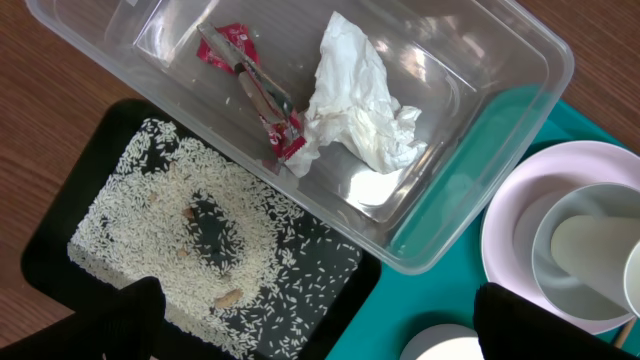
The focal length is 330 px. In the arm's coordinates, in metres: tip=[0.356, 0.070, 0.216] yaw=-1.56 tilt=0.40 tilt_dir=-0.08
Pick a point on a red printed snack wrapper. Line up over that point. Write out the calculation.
Red printed snack wrapper: at (287, 139)
Where the gripper would land: (311, 203)
Gap right in the image ≈ -0.021 m
Gap up in the image ≈ 0.058 m
Image right, in the arm's axes = (cos(yaw), sin(yaw)) = (cos(-1.56), sin(-1.56)) = (0.011, -1.000)
Image up, in the arm's axes = (-sin(yaw), cos(yaw)) = (1.000, 0.011)
Move = gap right × image right + gap up × image up = -0.021 × (0.011, -1.000) + 0.058 × (1.000, 0.011) = (0.058, 0.022) m
Target = tip + move = (0.356, 0.070) + (0.058, 0.022) = (0.414, 0.092) m
Length of the move = √(0.058² + 0.022²) = 0.062 m
Lined up already (within 0.02 m)? 0.062 ≥ 0.02, so no
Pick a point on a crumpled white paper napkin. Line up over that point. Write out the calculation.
Crumpled white paper napkin: at (360, 110)
Where the gripper would land: (311, 203)
Gap right in the image ≈ 0.038 m
Gap up in the image ≈ 0.082 m
Image right, in the arm's axes = (cos(yaw), sin(yaw)) = (cos(-1.56), sin(-1.56)) = (0.011, -1.000)
Image up, in the arm's axes = (-sin(yaw), cos(yaw)) = (1.000, 0.011)
Move = gap right × image right + gap up × image up = 0.038 × (0.011, -1.000) + 0.082 × (1.000, 0.011) = (0.082, -0.037) m
Target = tip + move = (0.356, 0.070) + (0.082, -0.037) = (0.438, 0.033) m
Length of the move = √(0.082² + (-0.037)²) = 0.090 m
Lined up already (within 0.02 m)? 0.090 ≥ 0.02, so no
